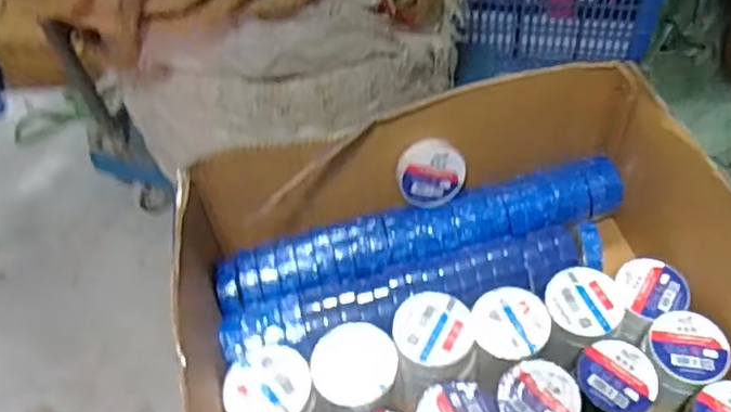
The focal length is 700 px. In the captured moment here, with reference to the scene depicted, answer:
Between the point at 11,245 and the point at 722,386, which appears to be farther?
the point at 11,245

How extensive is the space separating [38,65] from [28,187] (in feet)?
1.04

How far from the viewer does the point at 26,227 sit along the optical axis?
1368mm

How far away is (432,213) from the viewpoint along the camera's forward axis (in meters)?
0.70

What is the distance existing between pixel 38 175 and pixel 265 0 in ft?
2.67

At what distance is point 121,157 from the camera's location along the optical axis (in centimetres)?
129.1

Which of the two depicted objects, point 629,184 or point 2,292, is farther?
point 2,292

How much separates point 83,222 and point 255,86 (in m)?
0.55

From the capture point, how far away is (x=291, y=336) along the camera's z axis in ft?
2.08

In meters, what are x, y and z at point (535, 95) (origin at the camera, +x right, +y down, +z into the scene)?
(0.167, -0.108, 0.672)

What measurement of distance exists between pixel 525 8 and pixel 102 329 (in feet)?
3.24

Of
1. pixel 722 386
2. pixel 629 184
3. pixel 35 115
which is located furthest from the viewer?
pixel 35 115

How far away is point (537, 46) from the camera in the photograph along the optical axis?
4.805ft

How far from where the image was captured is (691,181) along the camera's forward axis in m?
0.59

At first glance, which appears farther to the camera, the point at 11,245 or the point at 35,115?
the point at 35,115

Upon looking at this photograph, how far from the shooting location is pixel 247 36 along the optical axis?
0.88m

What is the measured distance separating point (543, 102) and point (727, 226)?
210 mm

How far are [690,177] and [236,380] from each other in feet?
1.37

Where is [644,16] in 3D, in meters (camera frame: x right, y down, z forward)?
(0.556, -0.376, 1.334)

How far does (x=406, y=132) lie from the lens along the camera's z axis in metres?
0.67

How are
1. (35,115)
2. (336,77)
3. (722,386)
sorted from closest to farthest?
1. (722,386)
2. (336,77)
3. (35,115)

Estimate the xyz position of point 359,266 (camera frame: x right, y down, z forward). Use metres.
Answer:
(-0.005, 0.057, 0.676)

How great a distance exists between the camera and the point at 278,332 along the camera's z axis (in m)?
0.63
